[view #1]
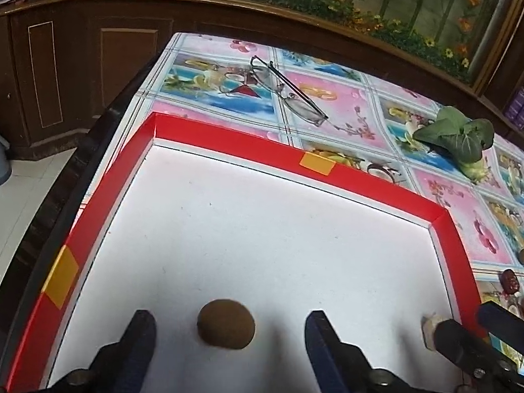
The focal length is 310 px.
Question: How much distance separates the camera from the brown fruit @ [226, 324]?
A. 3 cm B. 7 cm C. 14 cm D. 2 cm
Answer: C.

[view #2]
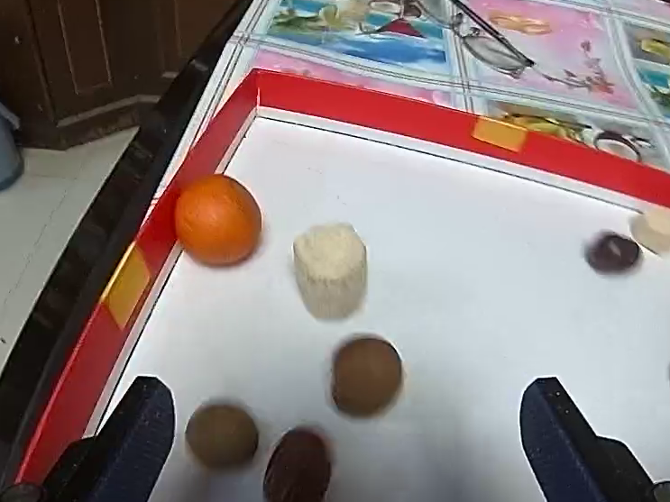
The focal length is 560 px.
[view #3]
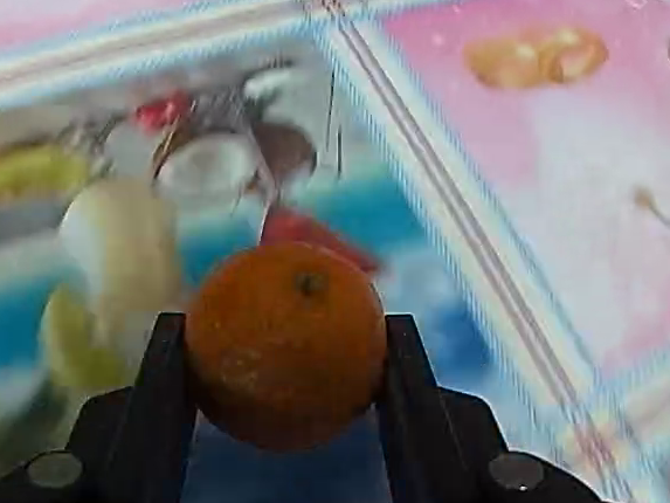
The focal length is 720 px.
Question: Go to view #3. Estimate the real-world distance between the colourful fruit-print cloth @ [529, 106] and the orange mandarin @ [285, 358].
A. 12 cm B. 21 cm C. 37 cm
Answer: A.

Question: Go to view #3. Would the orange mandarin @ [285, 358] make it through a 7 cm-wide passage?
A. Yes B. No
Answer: A.

